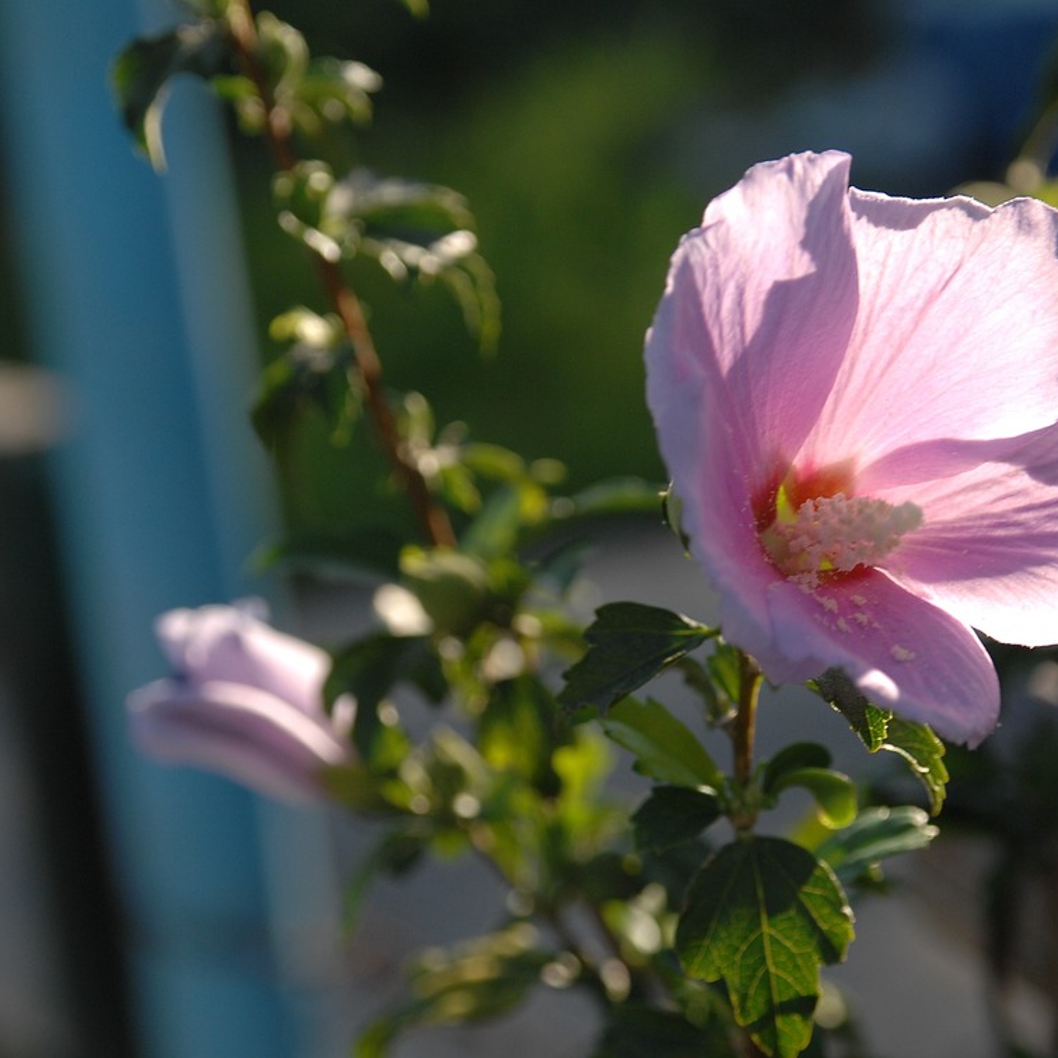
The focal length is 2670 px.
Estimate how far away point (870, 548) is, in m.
0.37
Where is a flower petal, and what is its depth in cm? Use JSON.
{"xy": [753, 325], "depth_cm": 34.9}
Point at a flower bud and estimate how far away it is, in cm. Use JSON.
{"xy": [243, 704], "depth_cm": 47.4}
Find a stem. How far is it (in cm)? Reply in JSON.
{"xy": [744, 730], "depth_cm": 37.4}
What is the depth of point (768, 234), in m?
0.34
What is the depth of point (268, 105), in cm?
43.4
